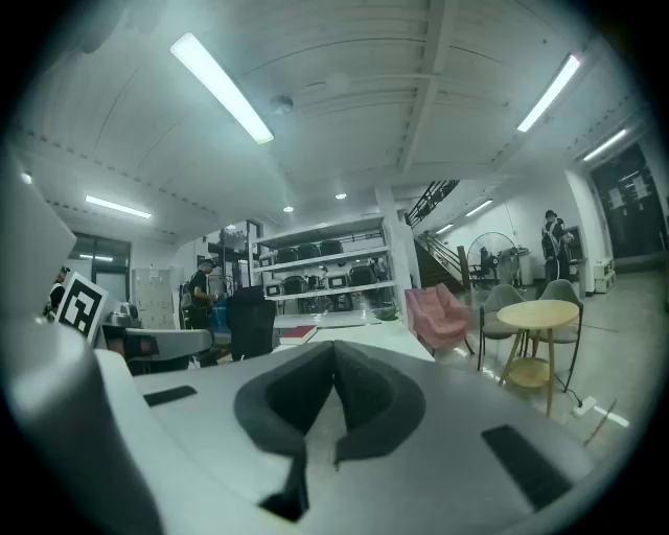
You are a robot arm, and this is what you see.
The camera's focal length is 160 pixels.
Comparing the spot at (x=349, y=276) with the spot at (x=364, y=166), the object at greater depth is the spot at (x=364, y=166).
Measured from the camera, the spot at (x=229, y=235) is 5.65 m away.
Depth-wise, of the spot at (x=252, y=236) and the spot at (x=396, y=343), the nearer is the spot at (x=396, y=343).
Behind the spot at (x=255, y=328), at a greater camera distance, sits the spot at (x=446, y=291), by 0.60 m.
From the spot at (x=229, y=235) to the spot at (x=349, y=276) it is 5.91 m.
